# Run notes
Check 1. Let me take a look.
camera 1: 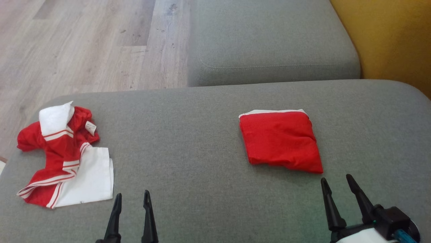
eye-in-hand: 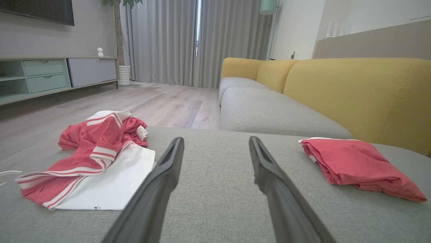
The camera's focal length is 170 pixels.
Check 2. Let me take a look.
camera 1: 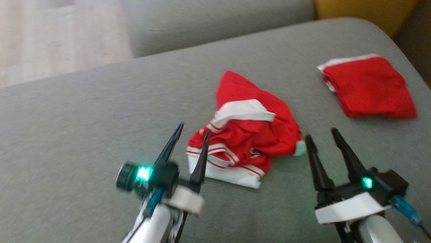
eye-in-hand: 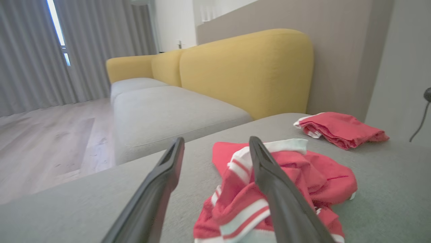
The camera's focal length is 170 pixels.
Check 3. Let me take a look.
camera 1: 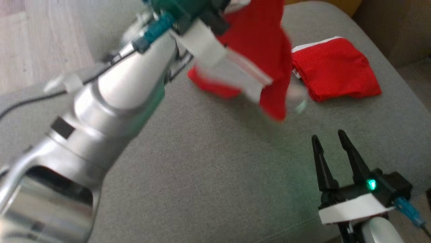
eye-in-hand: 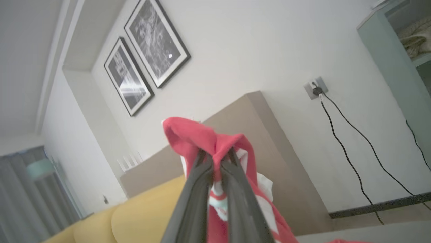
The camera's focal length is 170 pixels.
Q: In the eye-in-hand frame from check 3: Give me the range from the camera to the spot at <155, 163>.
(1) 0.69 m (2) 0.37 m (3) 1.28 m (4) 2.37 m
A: (3) 1.28 m
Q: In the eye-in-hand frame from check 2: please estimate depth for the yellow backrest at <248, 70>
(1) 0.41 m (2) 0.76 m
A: (2) 0.76 m
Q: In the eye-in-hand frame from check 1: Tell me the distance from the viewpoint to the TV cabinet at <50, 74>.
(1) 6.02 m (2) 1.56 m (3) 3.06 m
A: (2) 1.56 m
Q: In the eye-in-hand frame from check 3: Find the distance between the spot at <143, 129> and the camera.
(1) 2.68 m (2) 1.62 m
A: (2) 1.62 m
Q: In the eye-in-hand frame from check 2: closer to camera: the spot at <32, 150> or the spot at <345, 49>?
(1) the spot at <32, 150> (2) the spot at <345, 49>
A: (2) the spot at <345, 49>
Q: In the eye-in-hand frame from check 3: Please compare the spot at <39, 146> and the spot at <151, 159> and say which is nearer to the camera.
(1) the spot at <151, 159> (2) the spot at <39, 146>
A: (1) the spot at <151, 159>
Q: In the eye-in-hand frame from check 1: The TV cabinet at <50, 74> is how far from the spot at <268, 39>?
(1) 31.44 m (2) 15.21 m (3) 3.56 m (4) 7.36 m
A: (3) 3.56 m
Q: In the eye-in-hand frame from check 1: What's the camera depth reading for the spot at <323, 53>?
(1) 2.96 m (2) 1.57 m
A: (2) 1.57 m
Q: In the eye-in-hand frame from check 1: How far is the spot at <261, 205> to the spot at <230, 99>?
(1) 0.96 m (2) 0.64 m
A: (1) 0.96 m
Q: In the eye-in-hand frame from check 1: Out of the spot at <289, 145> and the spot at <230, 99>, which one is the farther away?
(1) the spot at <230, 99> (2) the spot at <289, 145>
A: (1) the spot at <230, 99>
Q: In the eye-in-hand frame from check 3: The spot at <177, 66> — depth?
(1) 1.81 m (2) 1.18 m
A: (2) 1.18 m
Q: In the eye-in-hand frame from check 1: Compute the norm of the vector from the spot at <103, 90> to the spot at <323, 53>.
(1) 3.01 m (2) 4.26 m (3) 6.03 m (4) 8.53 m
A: (1) 3.01 m
